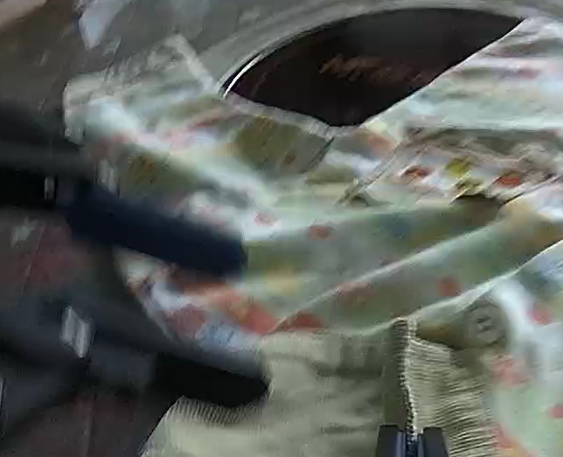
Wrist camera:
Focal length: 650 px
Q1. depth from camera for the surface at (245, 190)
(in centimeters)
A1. 31.6 cm

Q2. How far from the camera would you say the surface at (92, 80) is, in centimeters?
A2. 49.7 cm

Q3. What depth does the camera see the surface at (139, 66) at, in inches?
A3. 19.6 in

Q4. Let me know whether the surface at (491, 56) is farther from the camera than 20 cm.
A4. Yep

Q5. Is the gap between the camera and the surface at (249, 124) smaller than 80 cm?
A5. Yep

